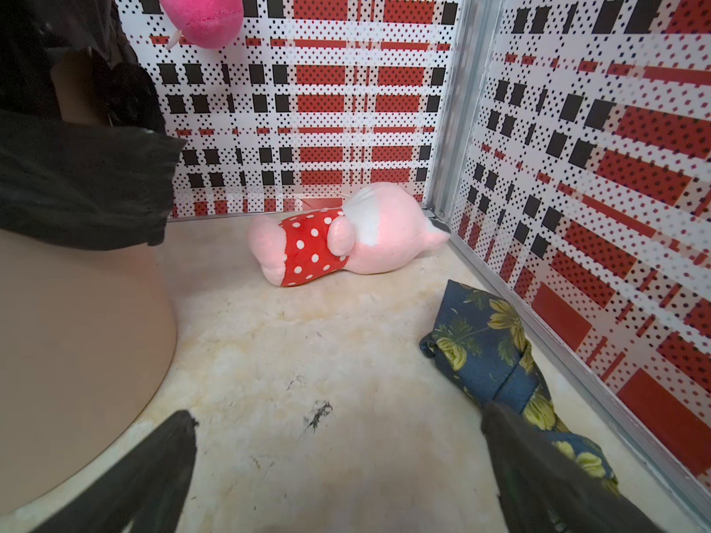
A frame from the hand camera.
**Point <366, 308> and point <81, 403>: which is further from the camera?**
point <366, 308>

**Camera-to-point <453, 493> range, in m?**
0.189 metres

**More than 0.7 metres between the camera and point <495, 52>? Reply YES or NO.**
NO

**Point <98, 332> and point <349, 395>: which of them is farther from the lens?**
point <349, 395>

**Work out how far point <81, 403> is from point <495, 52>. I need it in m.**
0.535 metres

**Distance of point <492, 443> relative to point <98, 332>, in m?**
0.198 metres

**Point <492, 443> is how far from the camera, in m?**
0.091 metres

